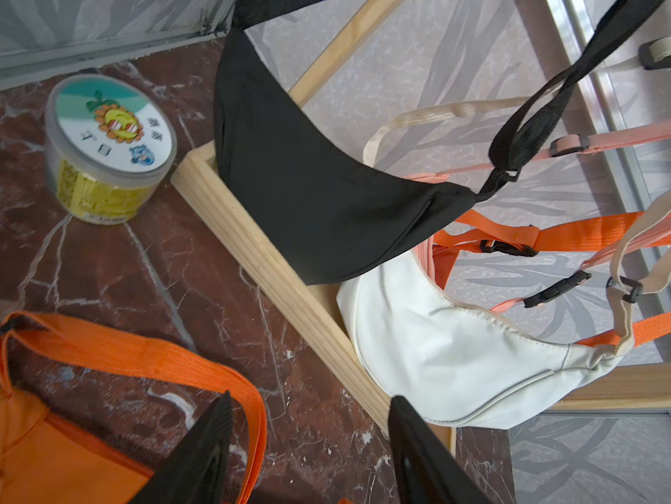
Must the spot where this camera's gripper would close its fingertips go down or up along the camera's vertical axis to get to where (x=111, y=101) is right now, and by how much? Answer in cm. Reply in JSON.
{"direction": "up", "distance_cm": 15.8}

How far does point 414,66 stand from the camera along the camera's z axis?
19.13 inches

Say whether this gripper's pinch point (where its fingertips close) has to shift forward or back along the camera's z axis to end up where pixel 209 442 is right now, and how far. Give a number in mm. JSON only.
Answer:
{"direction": "back", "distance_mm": 22}

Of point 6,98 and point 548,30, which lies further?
point 548,30

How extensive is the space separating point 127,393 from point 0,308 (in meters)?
0.106

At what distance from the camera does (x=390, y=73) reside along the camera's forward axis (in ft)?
1.640

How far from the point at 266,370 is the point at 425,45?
1.678ft

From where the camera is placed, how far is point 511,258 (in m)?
0.656

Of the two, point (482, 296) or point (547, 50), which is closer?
point (547, 50)

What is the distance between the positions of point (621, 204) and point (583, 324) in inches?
12.78

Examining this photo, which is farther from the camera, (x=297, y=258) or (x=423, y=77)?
(x=423, y=77)

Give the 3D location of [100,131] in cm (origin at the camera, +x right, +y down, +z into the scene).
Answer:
(-17.0, -8.1, 18.7)

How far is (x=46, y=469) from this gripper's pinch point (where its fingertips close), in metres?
0.205

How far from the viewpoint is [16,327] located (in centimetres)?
16.6

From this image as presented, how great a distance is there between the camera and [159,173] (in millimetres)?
217

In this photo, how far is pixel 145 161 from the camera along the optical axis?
20.6 cm

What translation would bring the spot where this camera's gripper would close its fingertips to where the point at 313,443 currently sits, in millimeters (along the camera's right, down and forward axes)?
(-19, 167, 246)

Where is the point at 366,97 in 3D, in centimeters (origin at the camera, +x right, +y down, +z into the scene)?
(5.4, -26.8, 53.0)

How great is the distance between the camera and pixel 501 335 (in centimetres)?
34.6

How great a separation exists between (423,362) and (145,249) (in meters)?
0.337

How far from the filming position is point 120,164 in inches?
7.53

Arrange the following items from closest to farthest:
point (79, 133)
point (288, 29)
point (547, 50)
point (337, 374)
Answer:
1. point (79, 133)
2. point (337, 374)
3. point (547, 50)
4. point (288, 29)

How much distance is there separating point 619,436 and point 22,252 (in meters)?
1.168

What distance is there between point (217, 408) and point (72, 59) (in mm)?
445

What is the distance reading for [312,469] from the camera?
0.329 meters

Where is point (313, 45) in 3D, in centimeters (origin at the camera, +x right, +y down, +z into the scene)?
(-4.1, -34.4, 49.9)

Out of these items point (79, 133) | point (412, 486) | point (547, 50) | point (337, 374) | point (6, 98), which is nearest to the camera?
point (412, 486)
